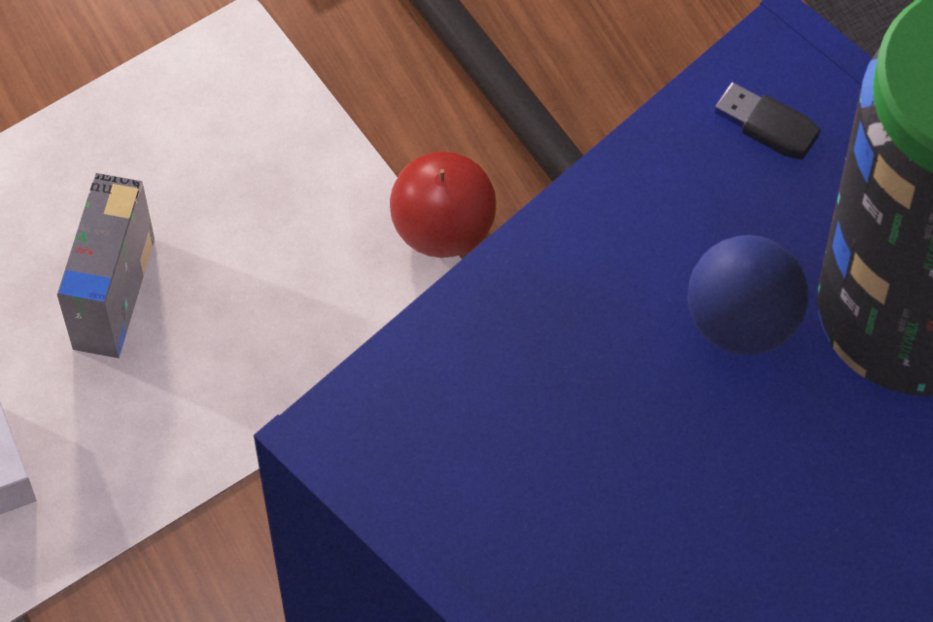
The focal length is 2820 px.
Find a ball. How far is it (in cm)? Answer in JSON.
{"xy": [747, 294], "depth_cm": 91.7}
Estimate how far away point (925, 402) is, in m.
0.94
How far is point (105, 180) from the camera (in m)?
1.63
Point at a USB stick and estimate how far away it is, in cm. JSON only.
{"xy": [769, 121], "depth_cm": 98.3}
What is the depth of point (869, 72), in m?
0.84
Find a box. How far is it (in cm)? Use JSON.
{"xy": [106, 265], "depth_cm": 160.5}
